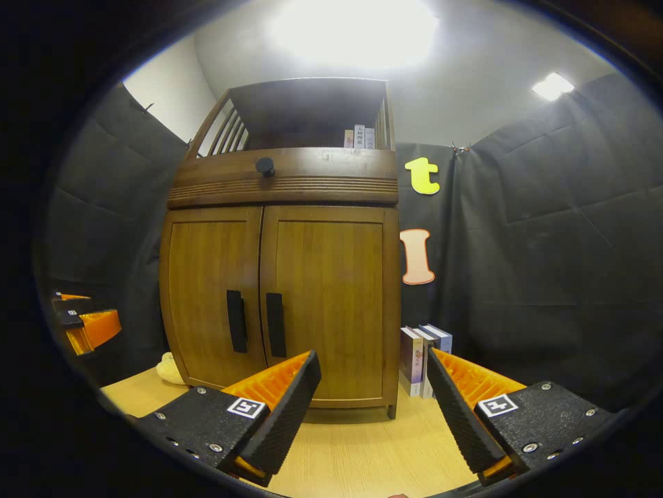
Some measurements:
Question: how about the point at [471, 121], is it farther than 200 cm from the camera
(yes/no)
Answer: no

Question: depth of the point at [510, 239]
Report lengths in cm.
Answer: Close to 64.8 cm.

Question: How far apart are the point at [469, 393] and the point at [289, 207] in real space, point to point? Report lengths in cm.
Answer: Roughly 43.7 cm in a straight line.

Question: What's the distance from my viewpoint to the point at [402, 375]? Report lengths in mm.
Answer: Depth: 577 mm.

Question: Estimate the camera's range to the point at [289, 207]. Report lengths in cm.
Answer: Around 44.1 cm.

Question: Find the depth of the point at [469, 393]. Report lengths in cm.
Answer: I'd say 6.9 cm.

